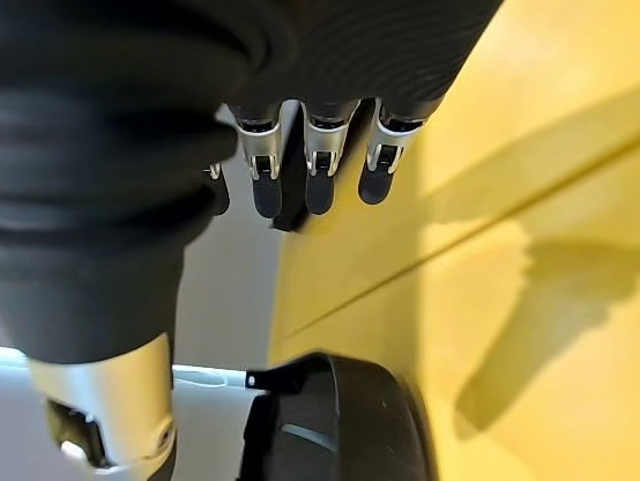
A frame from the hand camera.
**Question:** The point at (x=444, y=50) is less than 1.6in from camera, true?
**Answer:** No

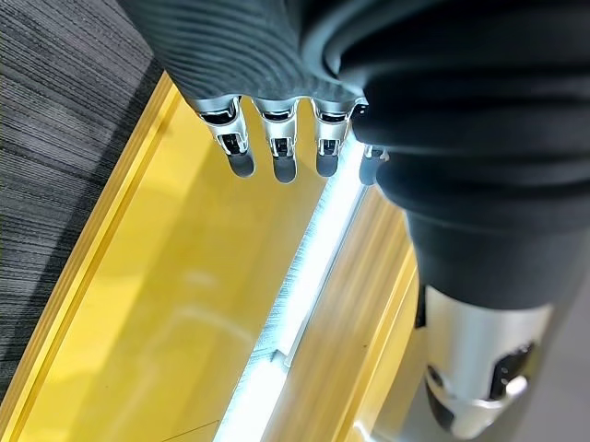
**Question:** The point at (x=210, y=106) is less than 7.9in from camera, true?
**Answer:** Yes

